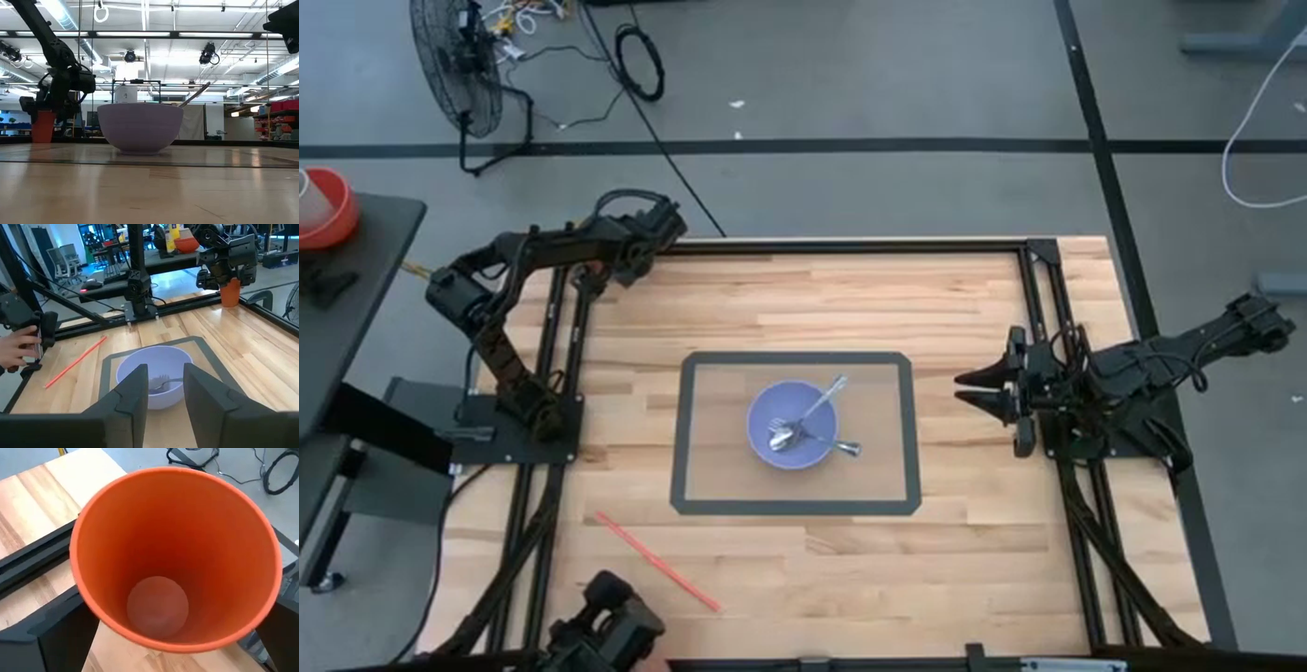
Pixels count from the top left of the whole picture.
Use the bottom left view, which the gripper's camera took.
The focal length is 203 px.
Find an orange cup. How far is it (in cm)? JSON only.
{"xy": [175, 554], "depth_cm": 13.4}
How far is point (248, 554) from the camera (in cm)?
9.1
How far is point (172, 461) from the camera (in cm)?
152.5
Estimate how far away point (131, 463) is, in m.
1.488
